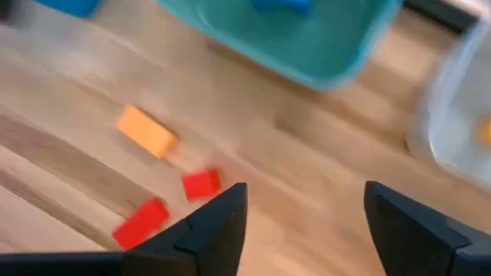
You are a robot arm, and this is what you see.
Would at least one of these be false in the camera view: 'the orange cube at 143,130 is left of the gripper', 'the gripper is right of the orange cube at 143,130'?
no
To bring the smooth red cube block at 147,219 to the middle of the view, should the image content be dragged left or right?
right
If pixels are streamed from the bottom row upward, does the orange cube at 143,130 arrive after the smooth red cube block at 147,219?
yes
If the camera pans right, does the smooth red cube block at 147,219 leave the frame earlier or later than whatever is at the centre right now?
earlier
